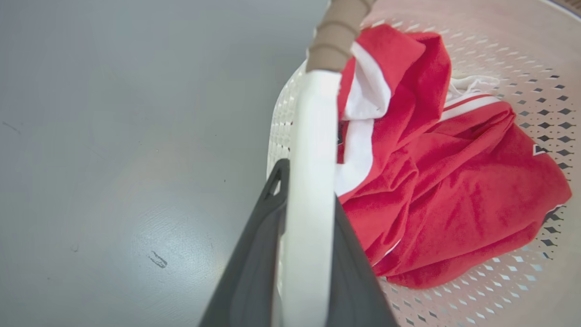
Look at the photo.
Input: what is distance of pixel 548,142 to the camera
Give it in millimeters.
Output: approximately 194 mm
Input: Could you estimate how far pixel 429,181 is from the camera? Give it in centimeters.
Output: approximately 18.3 cm
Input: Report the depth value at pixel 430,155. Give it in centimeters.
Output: approximately 19.0 cm
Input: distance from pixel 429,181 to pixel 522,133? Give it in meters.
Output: approximately 0.114 m
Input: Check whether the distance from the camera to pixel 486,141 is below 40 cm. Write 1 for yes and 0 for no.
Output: 1
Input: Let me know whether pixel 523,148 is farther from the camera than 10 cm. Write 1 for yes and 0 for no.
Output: 1
